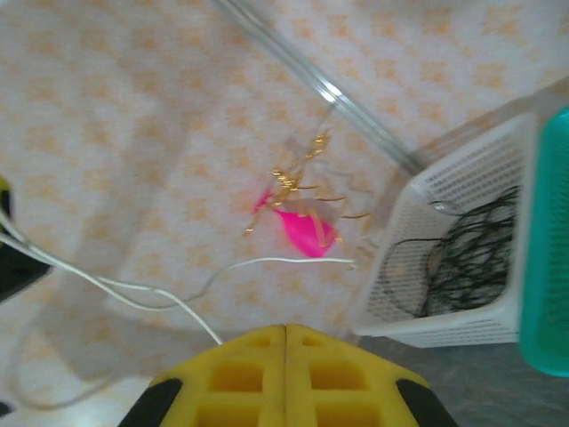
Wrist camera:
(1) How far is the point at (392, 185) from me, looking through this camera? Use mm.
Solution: I'd estimate 843 mm.
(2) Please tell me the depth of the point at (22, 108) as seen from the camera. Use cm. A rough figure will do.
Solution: 64 cm, roughly.
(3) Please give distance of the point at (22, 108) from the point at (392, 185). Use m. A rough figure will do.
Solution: It comes to 0.79 m.
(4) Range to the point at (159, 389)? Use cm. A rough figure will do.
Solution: 6 cm.
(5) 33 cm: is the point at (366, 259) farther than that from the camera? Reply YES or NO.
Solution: YES.
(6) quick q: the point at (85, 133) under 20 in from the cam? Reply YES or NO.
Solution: NO.
